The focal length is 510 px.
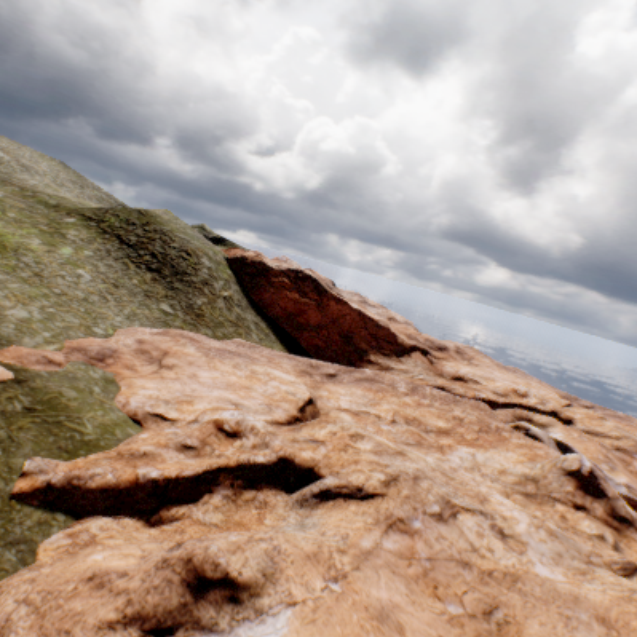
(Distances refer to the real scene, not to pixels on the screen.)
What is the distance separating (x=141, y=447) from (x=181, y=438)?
2.01m

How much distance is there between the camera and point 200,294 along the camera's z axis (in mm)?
48953

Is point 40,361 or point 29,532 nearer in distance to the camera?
point 29,532

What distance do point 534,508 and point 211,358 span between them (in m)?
22.7

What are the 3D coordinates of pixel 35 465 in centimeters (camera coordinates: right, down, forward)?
(-1204, 617, 2154)

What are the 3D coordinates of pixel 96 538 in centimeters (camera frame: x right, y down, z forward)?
(-849, 827, 1975)

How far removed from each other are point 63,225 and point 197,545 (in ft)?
134

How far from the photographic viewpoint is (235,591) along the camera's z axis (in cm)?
1602

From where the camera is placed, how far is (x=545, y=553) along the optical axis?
85.6 ft

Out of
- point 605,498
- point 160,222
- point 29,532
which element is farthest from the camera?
point 160,222

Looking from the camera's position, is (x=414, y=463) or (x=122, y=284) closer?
(x=414, y=463)

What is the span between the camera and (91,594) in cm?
1566

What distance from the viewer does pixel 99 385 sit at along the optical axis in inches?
1117

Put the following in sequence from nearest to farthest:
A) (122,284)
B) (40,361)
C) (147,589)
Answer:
(147,589) → (40,361) → (122,284)

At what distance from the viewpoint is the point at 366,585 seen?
1776cm

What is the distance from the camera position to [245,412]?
2831 centimetres

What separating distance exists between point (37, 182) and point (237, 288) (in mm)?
33091

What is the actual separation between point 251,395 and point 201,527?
1254cm

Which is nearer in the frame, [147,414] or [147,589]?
[147,589]

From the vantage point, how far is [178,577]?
16044 millimetres

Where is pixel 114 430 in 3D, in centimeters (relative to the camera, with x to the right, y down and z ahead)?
(-1029, 551, 2553)

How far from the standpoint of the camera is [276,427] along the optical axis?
30566 millimetres

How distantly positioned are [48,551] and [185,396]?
12161 millimetres
